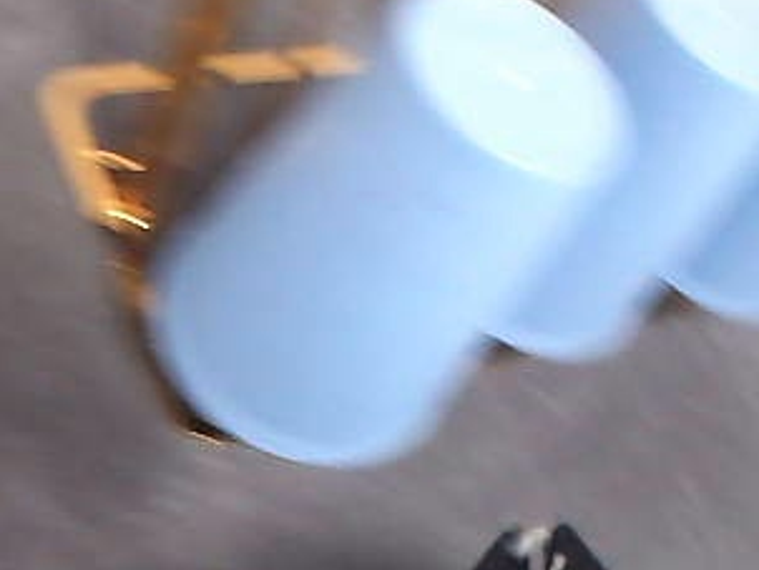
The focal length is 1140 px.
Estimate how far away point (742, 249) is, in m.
0.37
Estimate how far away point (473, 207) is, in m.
0.24
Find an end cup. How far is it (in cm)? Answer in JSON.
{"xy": [380, 254], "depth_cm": 24.7}
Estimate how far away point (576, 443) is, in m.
0.39
